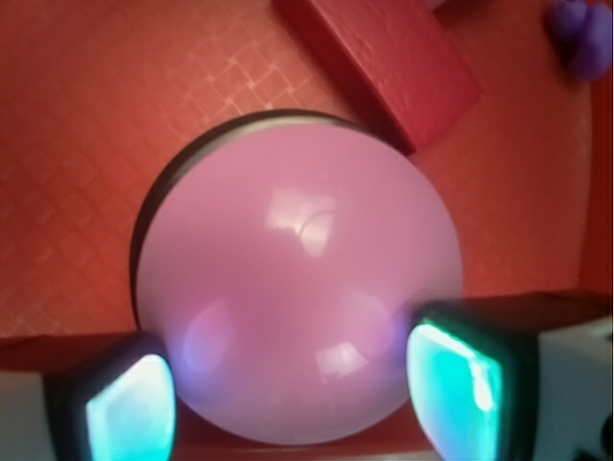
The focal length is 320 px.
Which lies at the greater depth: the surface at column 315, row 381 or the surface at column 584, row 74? The surface at column 584, row 74
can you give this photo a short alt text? a glossy pink dome sits between two gripper fingers on a red textured surface, with a red block behind it.
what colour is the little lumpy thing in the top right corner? purple
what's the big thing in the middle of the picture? a shiny pink dome, like a button
